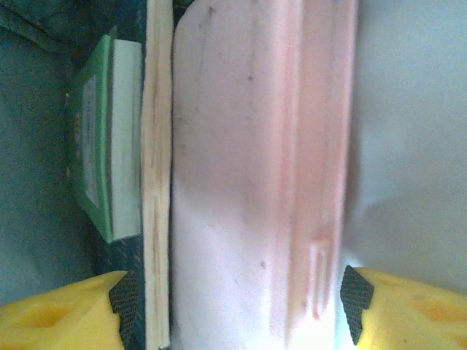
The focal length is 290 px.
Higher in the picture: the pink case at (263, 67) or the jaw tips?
The pink case at (263, 67)
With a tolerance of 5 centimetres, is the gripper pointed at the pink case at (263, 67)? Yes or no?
No
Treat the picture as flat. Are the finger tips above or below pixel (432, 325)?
Above
